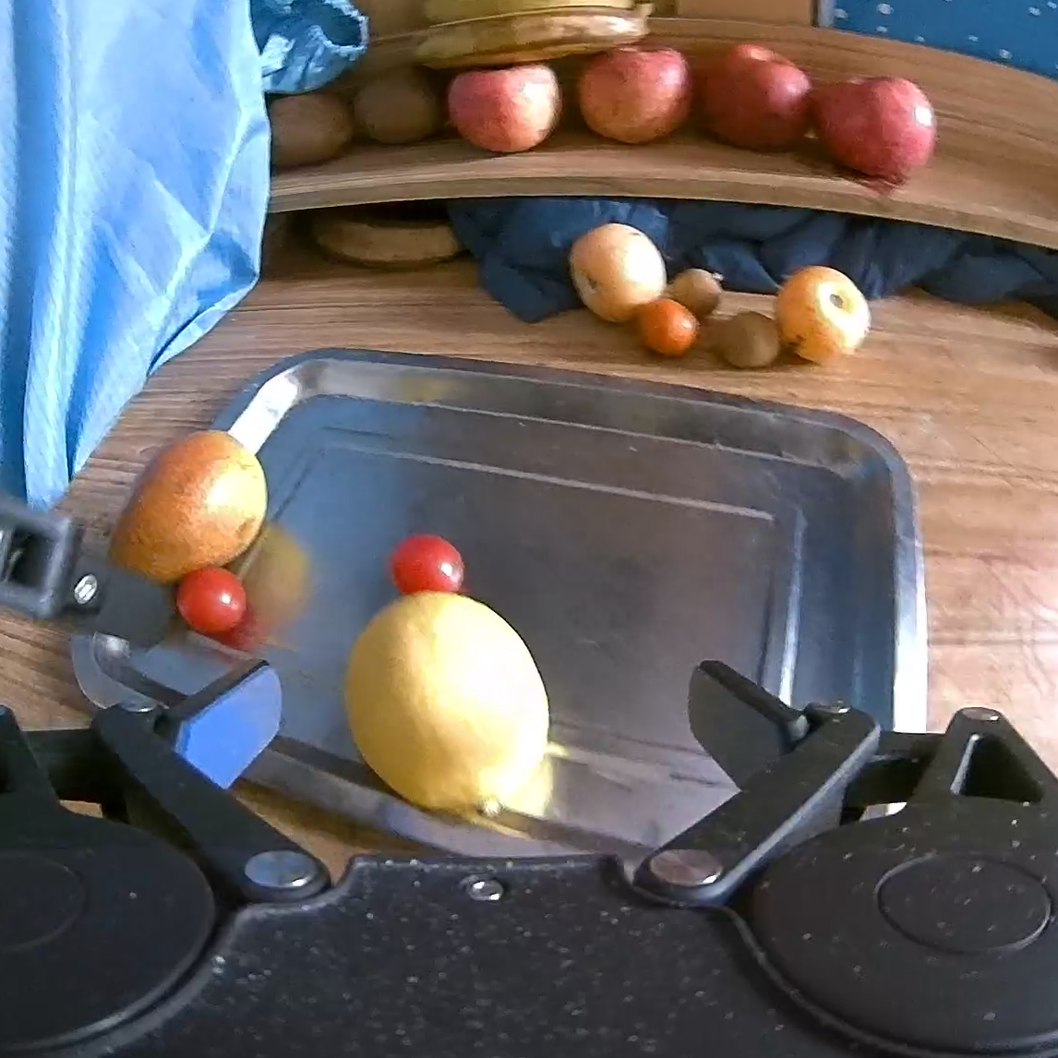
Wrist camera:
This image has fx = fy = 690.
### Depth check: which is nearer the camera, the yellow lemon or the dark blue cloth?
The yellow lemon.

### Would you say the yellow lemon is wider than 40 millimeters?
Yes.

### Which object lies further away from the lens, the wooden shelf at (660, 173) or the mango?
The wooden shelf.

